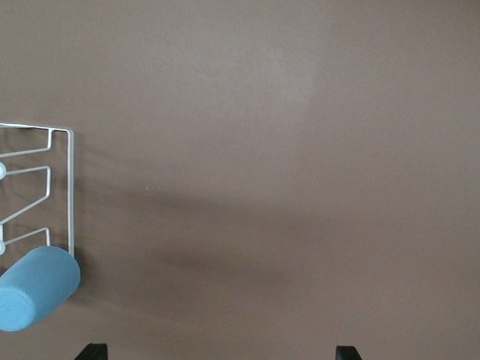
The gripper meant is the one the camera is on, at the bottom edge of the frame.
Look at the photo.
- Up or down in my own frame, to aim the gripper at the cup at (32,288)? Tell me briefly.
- Shift down.
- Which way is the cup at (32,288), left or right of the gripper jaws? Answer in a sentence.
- Aligning the TCP with the cup at (32,288) requires a shift to the left.
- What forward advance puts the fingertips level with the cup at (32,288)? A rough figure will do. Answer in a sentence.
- Ignoring sideways offset, the cup at (32,288) is ahead of the fingertips along the gripper's pointing direction by 25 cm.
